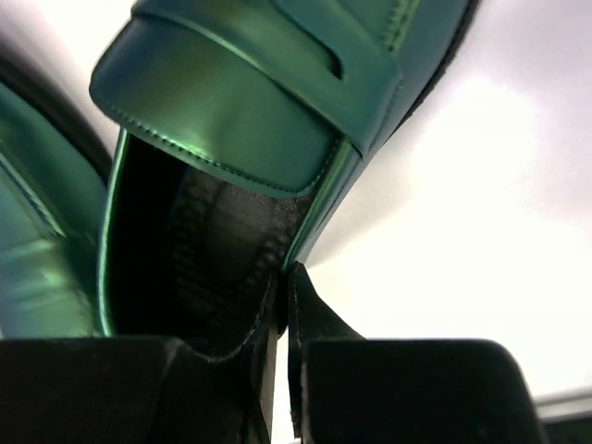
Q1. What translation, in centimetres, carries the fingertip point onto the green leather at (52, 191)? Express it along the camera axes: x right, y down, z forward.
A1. -12.1, -3.6, 3.6

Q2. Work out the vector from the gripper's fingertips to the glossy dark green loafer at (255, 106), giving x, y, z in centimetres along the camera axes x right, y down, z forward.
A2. -0.6, -5.0, -5.5

